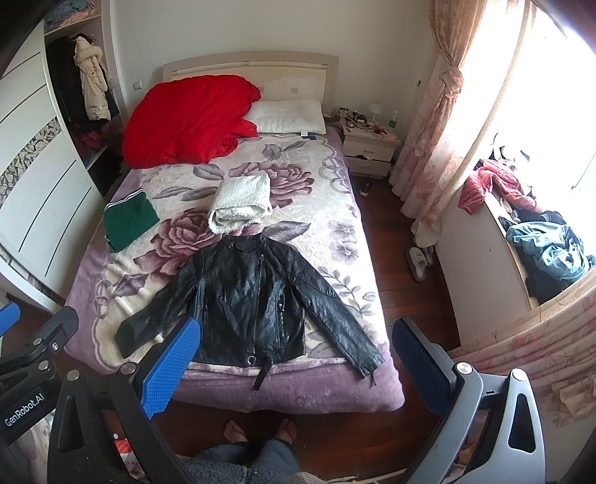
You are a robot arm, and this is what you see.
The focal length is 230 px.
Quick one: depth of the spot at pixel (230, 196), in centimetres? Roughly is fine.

approx. 100 cm

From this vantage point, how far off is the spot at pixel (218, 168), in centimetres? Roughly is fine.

approx. 123 cm

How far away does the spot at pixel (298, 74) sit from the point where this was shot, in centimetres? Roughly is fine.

approx. 142 cm

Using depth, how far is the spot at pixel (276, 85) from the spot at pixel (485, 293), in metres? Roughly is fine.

approx. 2.09 m

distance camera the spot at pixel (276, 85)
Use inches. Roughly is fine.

approx. 58 in

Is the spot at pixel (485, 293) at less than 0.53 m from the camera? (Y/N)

N

